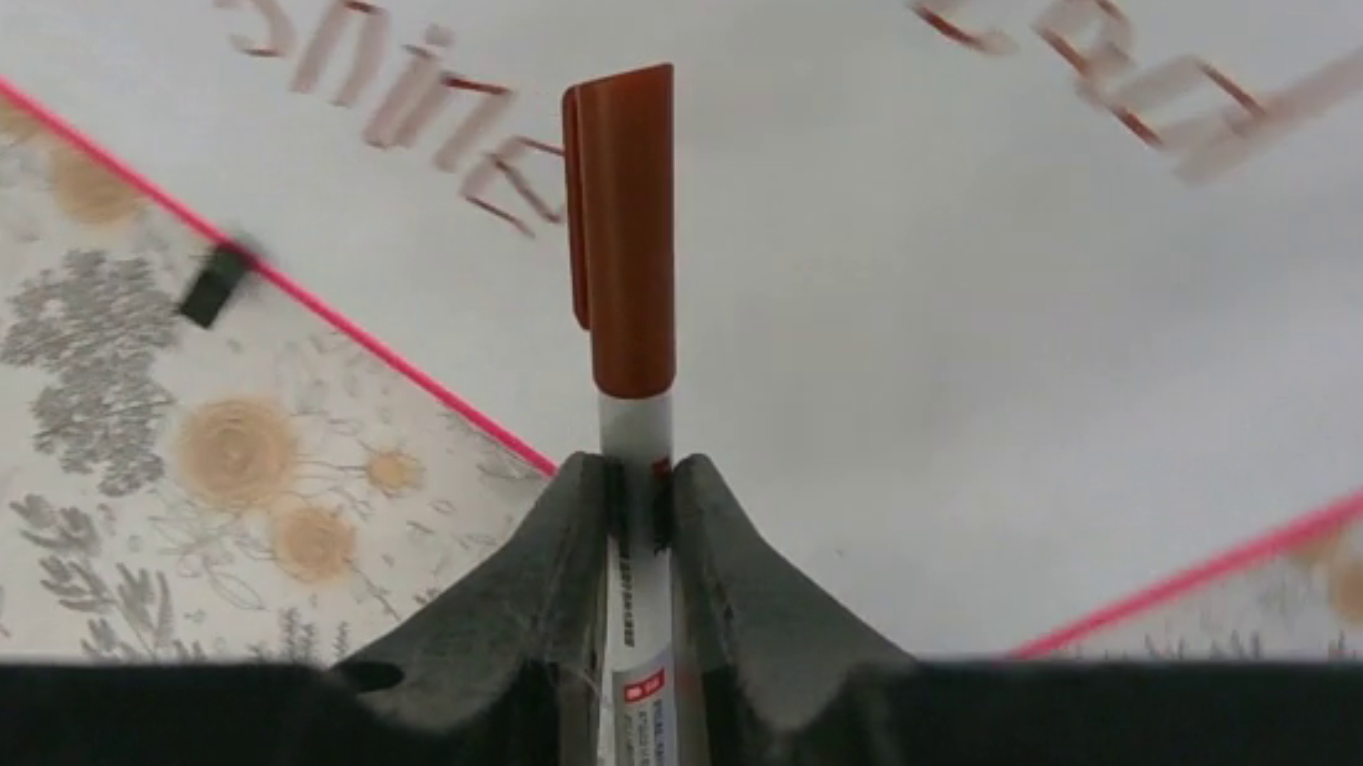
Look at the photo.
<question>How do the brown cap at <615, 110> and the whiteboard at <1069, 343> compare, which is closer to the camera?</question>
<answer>The brown cap.</answer>
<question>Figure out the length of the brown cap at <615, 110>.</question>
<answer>Roughly 39 mm.</answer>
